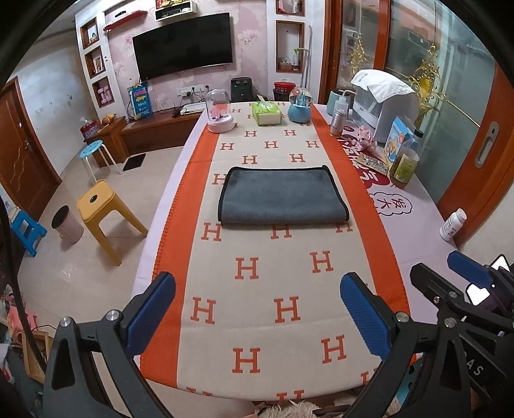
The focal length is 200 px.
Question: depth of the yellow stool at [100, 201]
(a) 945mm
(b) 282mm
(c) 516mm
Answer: (a) 945mm

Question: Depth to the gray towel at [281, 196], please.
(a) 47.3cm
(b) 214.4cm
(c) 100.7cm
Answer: (a) 47.3cm

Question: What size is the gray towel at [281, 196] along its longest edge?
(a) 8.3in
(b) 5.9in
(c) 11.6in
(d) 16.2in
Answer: (c) 11.6in

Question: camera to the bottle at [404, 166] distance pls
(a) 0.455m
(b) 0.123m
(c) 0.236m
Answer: (a) 0.455m

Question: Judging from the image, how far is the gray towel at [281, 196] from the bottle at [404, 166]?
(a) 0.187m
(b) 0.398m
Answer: (b) 0.398m

